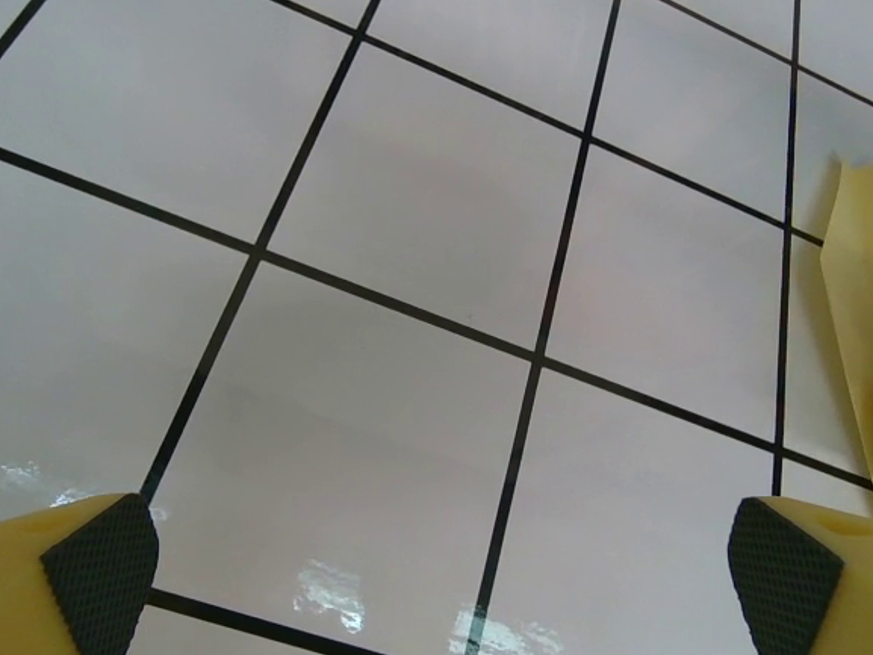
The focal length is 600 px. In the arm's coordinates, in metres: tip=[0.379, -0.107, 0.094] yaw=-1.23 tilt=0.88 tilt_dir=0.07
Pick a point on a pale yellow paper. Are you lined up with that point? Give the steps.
Pale yellow paper: at (872, 242)
Going straight down, the gripper lands at: (350, 531)
Offset right in the picture ≈ 0.228 m
Offset up in the picture ≈ 0.123 m
Picture right, in the arm's axes = (cos(yaw), sin(yaw)) = (cos(-1.23), sin(-1.23)) = (0.334, -0.942)
Picture up, in the arm's axes = (-sin(yaw), cos(yaw)) = (0.942, 0.334)
Move = offset right × picture right + offset up × picture up = 0.228 × (0.334, -0.942) + 0.123 × (0.942, 0.334) = (0.192, -0.174) m
New position = tip + move = (0.379, -0.107) + (0.192, -0.174) = (0.571, -0.281) m
Length of the move = √(0.192² + (-0.174)²) = 0.259 m
Lined up (within 0.02 m)? 0.259 ≥ 0.02, so no
